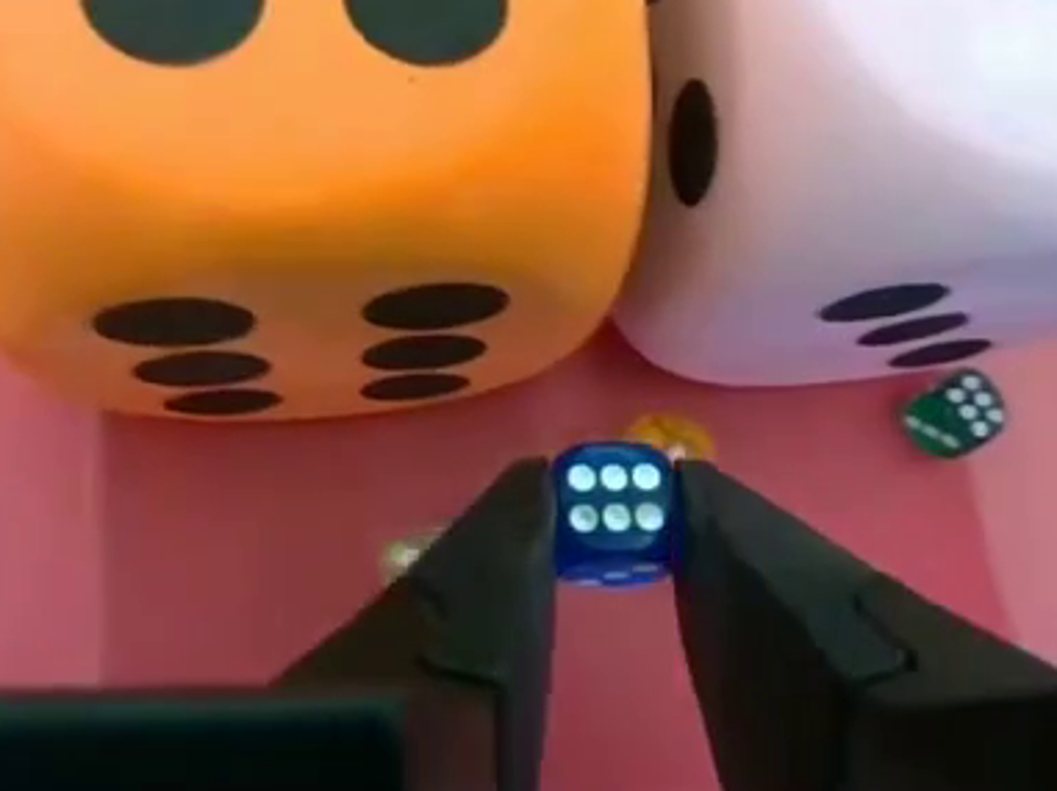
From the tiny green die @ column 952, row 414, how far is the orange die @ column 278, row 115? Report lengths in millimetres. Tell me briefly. Best guess: 143 mm.
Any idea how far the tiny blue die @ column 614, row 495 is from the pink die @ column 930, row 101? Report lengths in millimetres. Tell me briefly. That's roughly 62 mm.
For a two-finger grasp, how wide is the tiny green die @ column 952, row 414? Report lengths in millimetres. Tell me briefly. Maybe 20 mm.
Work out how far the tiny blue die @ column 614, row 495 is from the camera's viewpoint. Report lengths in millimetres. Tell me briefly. Around 99 mm.
